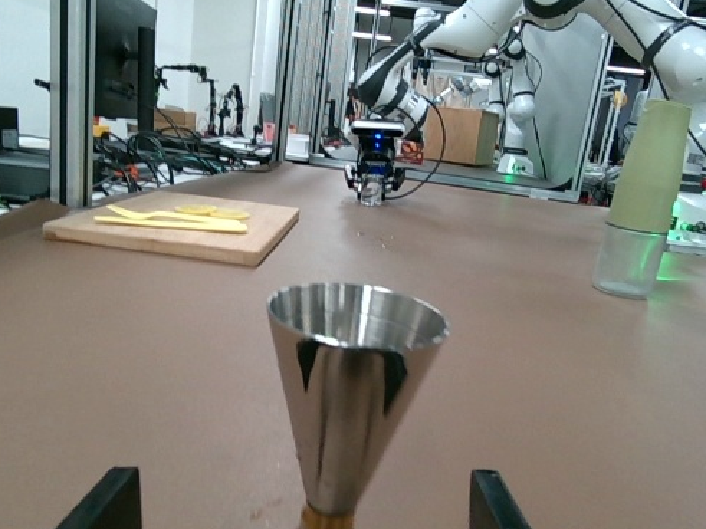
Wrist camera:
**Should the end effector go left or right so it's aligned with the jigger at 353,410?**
Right.

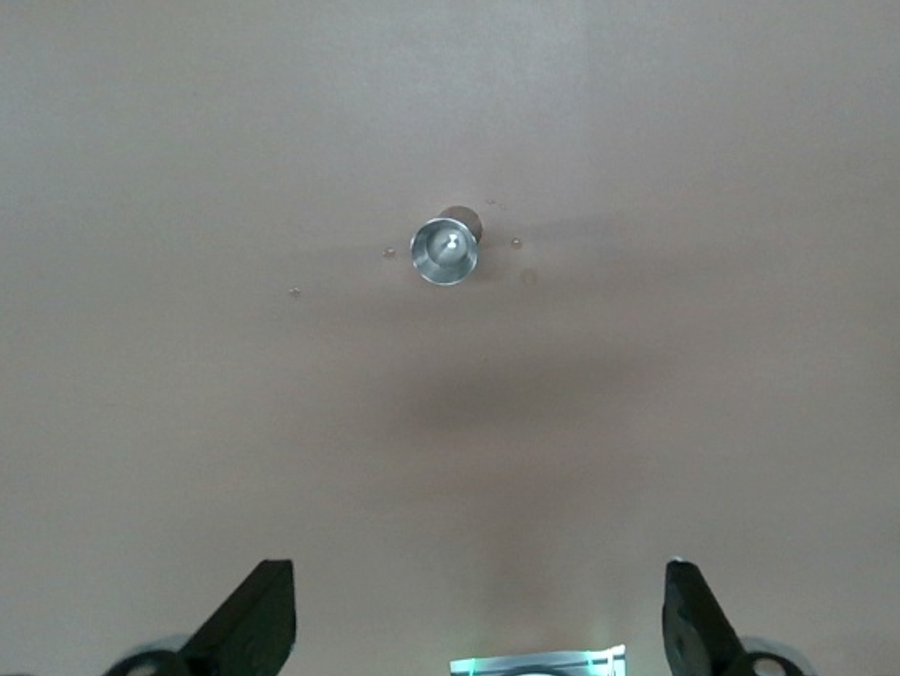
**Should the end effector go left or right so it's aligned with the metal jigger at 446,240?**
Left.

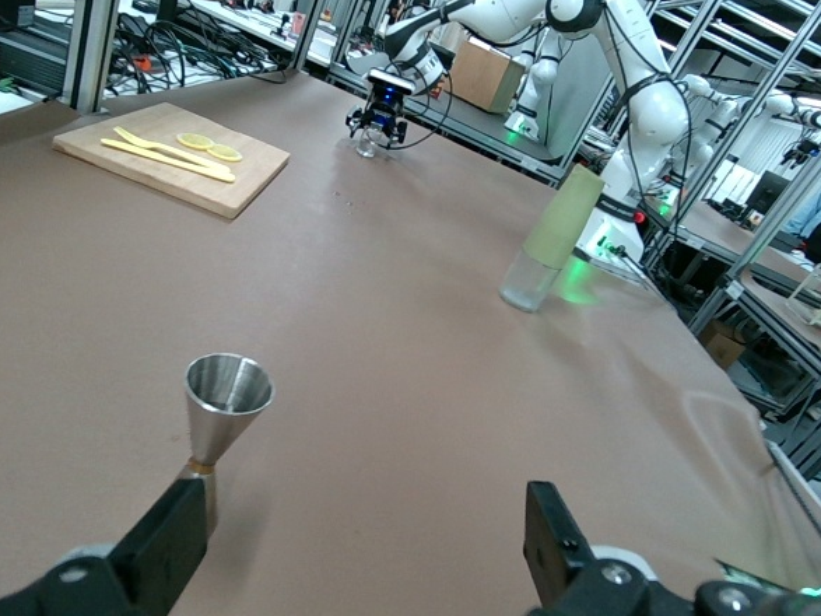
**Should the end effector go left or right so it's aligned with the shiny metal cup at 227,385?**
Left.

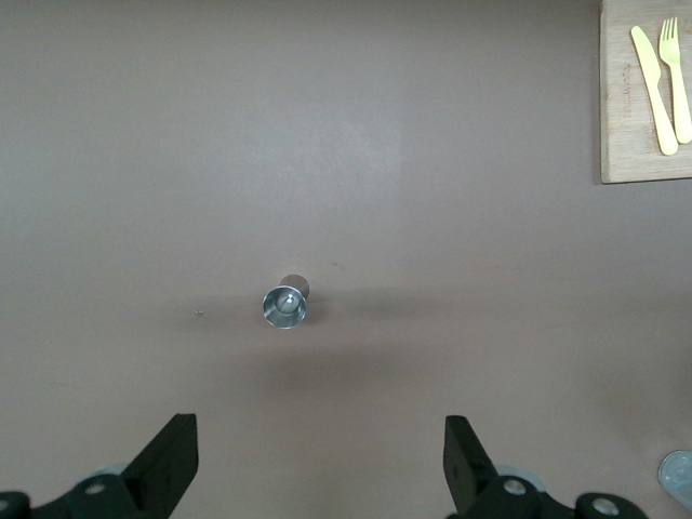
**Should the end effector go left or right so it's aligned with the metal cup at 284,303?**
Left.

